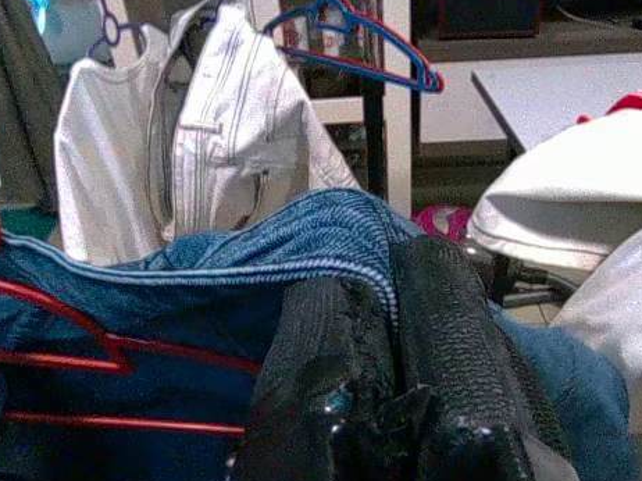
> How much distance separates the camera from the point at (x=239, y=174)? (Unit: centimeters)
64.5 centimeters
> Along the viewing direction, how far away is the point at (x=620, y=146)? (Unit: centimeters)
37.4 centimeters
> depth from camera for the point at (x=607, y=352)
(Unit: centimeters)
35.8 centimeters
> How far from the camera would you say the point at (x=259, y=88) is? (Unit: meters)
0.612 meters
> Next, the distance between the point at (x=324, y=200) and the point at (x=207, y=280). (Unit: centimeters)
2.6 centimeters
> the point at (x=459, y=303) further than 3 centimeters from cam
yes
